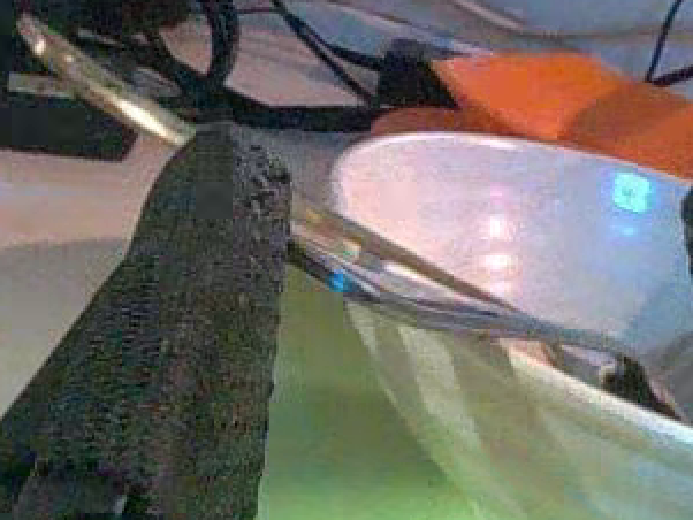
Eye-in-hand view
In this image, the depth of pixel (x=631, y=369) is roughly 230 mm.
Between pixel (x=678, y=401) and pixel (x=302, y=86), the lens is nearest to pixel (x=678, y=401).
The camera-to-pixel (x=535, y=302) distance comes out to 251 mm.
